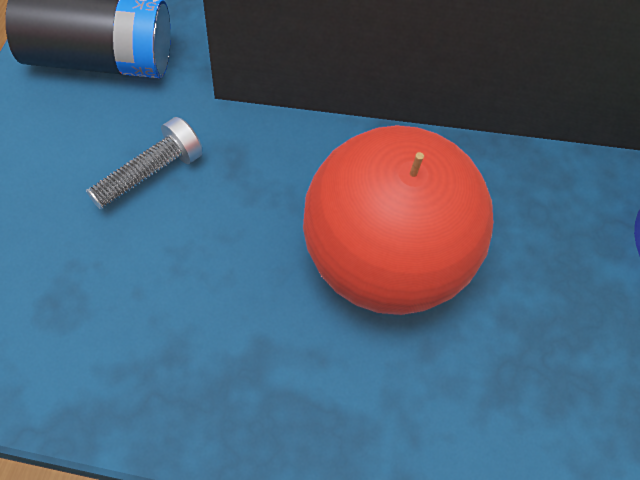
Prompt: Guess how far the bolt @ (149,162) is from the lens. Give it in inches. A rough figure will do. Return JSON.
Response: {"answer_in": 10}

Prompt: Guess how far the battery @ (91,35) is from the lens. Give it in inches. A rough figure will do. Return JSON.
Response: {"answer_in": 11}

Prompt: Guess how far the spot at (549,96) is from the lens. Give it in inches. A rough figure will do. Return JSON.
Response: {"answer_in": 11}

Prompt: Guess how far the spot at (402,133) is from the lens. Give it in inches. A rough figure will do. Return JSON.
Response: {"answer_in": 9}

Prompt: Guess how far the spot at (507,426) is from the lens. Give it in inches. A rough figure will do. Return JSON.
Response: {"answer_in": 9}

